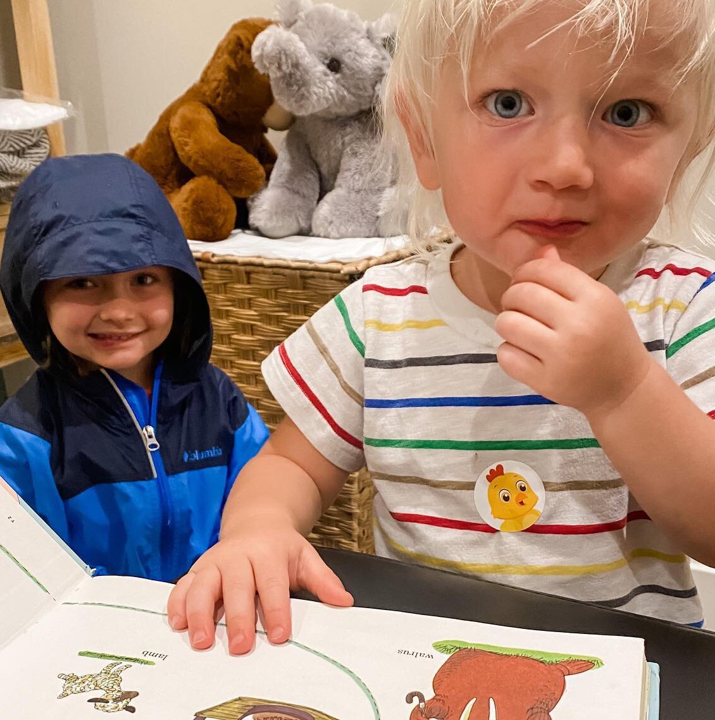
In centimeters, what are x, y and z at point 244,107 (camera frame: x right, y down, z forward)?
(-18, -40, 125)

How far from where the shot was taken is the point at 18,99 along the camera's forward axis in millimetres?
1369

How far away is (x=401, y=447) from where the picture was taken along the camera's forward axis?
0.61 m

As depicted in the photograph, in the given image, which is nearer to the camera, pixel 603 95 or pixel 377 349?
pixel 603 95

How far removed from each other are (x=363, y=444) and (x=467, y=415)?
0.30 ft

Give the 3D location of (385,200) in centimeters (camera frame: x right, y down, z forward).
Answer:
(4, -24, 118)

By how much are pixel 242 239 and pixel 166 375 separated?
47 cm

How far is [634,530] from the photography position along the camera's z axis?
22.8 inches

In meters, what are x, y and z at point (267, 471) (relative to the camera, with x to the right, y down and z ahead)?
(-0.07, 0.08, 0.59)

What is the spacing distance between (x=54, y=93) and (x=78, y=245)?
935 millimetres

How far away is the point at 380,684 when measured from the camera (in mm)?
329

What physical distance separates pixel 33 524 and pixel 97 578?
0.15ft

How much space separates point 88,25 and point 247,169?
618 millimetres

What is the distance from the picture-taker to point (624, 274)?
59 centimetres

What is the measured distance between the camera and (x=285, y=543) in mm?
456

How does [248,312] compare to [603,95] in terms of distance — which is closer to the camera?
[603,95]

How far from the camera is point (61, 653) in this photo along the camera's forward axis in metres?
0.36

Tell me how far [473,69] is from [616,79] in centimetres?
9

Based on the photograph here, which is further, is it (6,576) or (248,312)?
(248,312)

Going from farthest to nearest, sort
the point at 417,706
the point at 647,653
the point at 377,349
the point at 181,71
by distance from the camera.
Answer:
the point at 181,71
the point at 377,349
the point at 647,653
the point at 417,706

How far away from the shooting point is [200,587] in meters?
0.39

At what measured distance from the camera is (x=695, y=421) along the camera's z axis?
17.4 inches

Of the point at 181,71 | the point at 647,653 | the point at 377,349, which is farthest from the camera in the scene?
the point at 181,71
